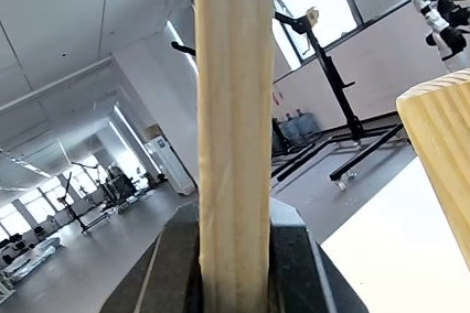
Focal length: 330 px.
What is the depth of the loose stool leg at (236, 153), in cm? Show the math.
True span ~ 1.3 cm
Edges: (198, 153), (269, 153)
Span in the image = 269 - 198 = 71 px
Distance = focal length * true span / span in the image = 330 * 1.3 / 71 = 6.0 cm
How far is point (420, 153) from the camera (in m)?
0.15
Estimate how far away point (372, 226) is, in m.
0.51
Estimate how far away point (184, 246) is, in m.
0.07
